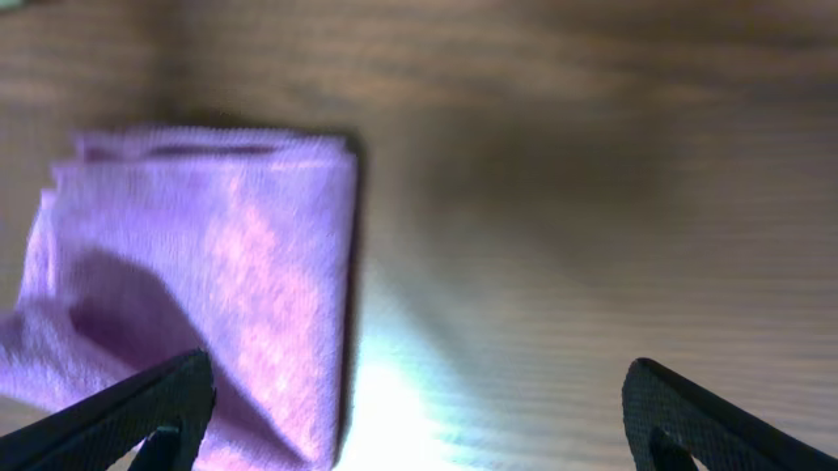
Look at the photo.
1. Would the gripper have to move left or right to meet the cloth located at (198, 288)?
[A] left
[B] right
A
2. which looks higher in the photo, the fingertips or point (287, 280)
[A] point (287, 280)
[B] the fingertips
A
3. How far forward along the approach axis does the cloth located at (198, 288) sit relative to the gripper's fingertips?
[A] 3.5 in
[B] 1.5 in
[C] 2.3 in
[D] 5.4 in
A
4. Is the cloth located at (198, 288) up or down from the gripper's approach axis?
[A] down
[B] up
A
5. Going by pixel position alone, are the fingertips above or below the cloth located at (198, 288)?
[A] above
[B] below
B
